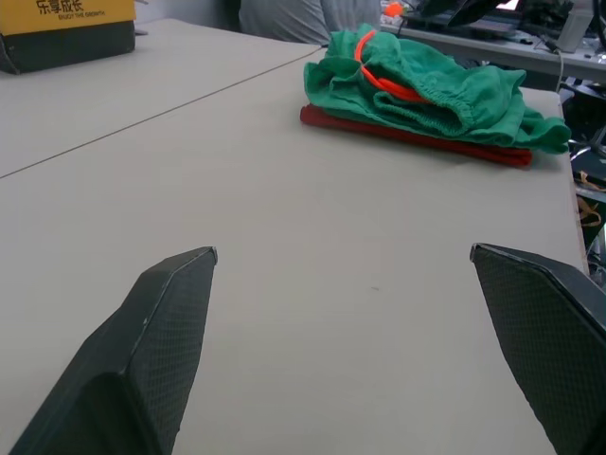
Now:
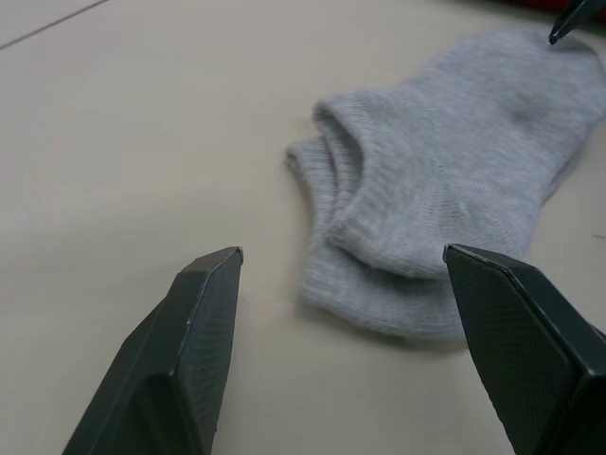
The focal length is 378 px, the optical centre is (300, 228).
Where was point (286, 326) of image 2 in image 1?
hidden
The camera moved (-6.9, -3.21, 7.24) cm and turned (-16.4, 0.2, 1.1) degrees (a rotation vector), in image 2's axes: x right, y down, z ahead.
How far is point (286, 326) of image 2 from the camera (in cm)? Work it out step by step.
In image 1: hidden, so can't triangulate
Depth by eye: about 10.6 cm
